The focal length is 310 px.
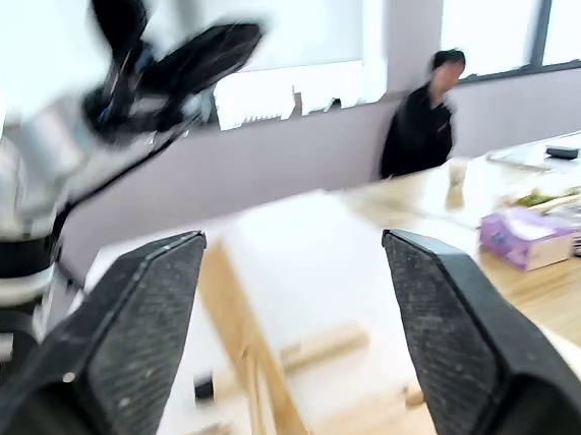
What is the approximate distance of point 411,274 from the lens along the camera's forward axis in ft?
0.262

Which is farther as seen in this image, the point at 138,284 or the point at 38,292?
the point at 38,292

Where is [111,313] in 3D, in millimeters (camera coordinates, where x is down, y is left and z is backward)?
(18, 33, -56)

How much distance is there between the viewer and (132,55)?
0.202 metres

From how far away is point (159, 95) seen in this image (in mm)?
207

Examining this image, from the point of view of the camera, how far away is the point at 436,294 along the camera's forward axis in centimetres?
6.7

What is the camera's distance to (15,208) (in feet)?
0.810

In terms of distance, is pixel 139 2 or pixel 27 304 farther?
pixel 27 304

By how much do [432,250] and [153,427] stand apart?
0.245 ft

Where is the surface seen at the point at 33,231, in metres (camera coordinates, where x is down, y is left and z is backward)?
(0.012, 0.220, -0.261)

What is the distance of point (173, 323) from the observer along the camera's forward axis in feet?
0.248

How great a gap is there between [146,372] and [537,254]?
2.149 ft

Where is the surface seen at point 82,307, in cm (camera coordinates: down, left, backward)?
(1.7, 4.0, -5.9)

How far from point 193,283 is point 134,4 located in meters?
0.197

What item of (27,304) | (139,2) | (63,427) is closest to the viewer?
(63,427)

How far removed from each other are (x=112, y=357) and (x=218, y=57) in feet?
0.622

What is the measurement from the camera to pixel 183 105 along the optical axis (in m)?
0.212

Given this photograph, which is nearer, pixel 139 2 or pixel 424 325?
pixel 424 325

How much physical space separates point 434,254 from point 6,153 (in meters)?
0.301

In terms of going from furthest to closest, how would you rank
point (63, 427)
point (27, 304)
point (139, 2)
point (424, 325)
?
point (27, 304) → point (139, 2) → point (424, 325) → point (63, 427)

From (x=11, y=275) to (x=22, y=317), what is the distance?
3.9cm

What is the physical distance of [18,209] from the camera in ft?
0.814

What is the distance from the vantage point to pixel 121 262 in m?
0.070
